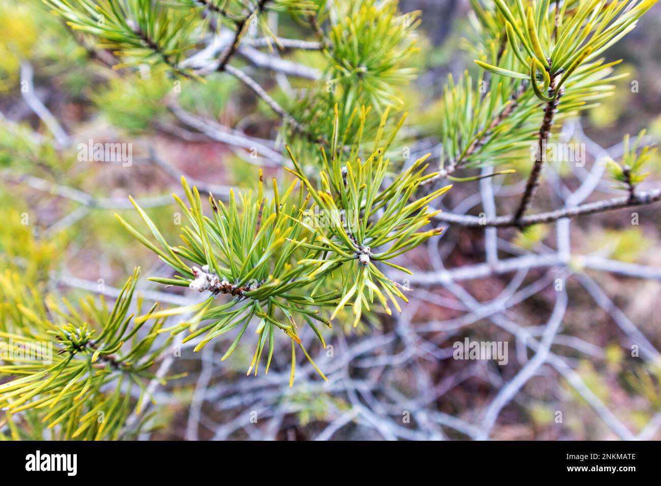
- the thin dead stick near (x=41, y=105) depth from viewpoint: 468 mm
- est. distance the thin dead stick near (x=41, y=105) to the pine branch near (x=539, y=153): 585 mm
